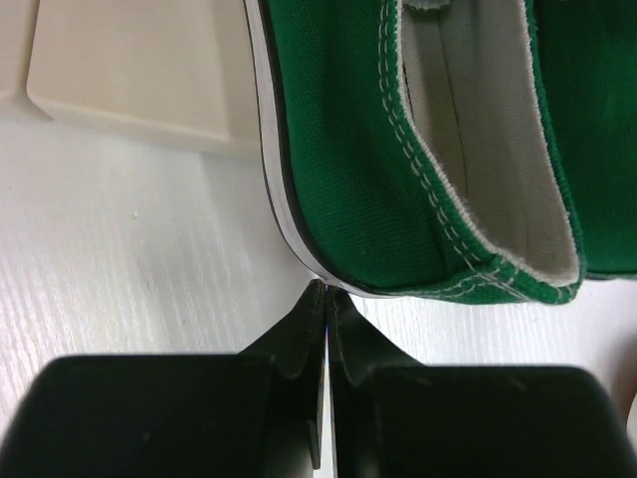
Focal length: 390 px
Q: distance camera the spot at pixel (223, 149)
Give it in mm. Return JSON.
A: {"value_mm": 130}
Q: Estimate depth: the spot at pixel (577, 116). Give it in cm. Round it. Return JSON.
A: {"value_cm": 11}
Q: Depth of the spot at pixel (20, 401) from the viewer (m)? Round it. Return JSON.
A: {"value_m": 0.14}
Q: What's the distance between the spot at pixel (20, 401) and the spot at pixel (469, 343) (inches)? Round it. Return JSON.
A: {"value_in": 7}
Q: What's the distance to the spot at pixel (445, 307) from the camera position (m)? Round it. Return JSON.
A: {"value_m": 0.18}
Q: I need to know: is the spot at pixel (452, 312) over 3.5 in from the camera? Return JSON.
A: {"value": true}
